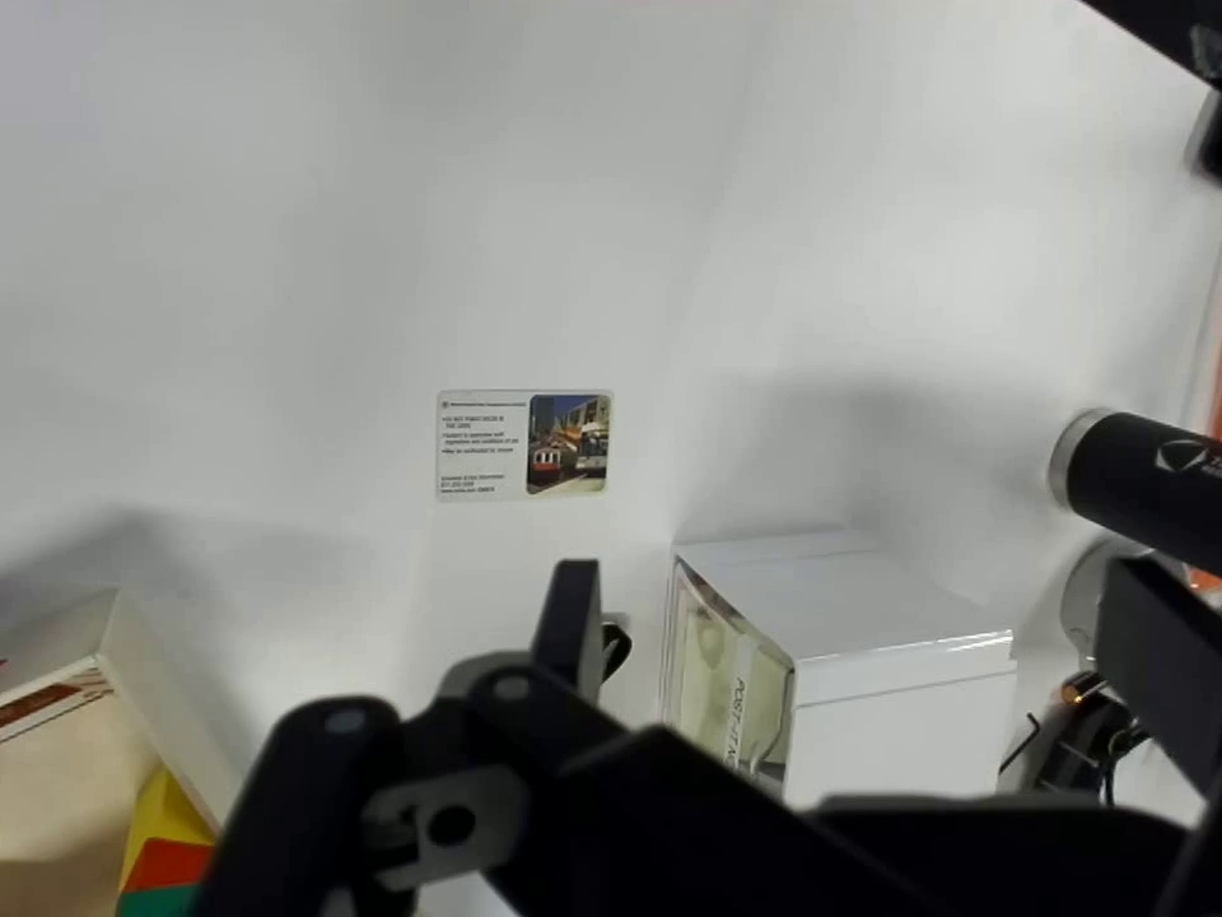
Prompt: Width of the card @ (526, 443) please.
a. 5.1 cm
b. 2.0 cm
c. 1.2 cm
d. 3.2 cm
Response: a

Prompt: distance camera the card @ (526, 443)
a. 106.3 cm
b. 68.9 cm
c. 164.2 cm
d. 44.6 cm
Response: d

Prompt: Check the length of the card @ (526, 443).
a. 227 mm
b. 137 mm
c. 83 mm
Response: c

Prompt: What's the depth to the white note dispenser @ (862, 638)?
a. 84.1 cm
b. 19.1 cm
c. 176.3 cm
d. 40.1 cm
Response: d

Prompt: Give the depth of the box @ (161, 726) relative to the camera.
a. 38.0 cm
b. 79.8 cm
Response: a

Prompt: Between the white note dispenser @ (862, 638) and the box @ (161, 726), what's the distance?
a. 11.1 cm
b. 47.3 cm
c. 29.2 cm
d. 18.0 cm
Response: c

